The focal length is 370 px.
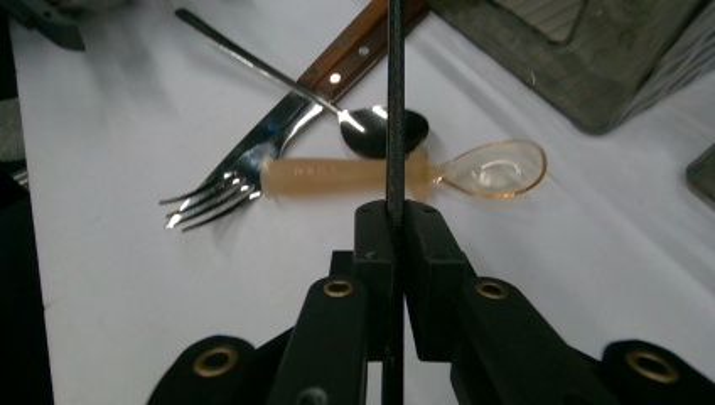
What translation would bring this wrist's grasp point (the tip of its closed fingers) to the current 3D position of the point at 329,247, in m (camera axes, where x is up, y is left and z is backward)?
(-0.014, 0.021, -0.055)

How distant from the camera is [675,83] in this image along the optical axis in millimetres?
173

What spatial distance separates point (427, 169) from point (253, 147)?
0.304ft

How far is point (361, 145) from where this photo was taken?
0.598ft

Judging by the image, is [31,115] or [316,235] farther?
[31,115]

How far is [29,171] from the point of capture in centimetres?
21.7

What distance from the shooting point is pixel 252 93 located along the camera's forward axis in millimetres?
224

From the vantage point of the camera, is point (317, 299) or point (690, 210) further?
point (690, 210)

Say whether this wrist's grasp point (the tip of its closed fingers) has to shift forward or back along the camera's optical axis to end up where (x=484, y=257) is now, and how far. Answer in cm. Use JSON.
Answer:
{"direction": "forward", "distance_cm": 4.4}

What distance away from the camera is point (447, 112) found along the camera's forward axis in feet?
0.65

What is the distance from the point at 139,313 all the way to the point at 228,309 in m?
0.04

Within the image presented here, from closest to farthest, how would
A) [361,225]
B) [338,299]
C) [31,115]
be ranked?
[338,299]
[361,225]
[31,115]

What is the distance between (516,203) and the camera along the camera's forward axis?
16.6 centimetres

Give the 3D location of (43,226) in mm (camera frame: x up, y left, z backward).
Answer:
(-13, 168, -195)

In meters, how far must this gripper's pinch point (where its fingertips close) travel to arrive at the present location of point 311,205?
0.07

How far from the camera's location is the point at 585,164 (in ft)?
0.56

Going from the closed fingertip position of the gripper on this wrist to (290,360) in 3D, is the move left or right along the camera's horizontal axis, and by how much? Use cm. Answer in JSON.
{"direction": "left", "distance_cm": 1.8}

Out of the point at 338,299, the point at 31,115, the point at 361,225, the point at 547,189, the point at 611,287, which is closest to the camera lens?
the point at 338,299

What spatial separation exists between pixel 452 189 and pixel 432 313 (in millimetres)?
110

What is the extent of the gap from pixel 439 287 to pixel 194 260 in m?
0.14

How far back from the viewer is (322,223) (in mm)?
174

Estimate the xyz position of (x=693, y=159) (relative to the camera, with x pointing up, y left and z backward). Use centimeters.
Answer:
(2.0, -15.3, -16.5)

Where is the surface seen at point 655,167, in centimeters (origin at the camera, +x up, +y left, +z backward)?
(1.6, -13.6, -16.6)

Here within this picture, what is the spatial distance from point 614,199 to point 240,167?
178mm

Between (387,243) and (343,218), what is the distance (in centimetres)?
9.5

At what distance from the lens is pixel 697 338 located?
0.432 ft

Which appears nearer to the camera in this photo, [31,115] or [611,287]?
[611,287]
